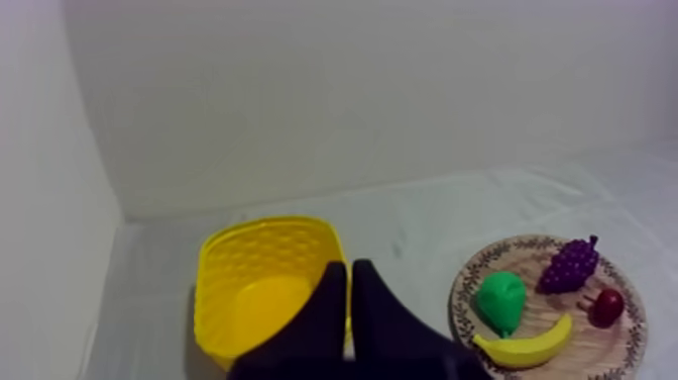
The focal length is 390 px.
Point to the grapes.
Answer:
(570, 264)

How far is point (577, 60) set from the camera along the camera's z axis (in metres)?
0.747

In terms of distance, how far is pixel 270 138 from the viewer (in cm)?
72.6

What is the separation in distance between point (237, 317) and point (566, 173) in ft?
2.531

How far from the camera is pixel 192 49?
0.616 metres

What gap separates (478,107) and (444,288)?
400 millimetres

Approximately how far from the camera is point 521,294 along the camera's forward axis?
482mm

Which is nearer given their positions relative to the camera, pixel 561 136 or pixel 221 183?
pixel 221 183

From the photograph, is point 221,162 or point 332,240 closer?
point 332,240

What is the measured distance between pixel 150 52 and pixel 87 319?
47.1 centimetres

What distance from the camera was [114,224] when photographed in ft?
2.298

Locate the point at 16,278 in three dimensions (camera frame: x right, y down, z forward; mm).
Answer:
(-404, 107, 357)

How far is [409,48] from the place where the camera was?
68.4cm

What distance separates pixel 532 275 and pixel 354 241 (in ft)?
1.023

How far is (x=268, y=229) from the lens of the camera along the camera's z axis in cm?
57.2

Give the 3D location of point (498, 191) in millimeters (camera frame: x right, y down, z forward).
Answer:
(336, -3, 772)

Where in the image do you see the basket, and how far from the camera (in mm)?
[264, 289], 593 mm

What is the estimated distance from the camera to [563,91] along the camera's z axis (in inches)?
30.75

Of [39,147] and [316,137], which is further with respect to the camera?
[316,137]
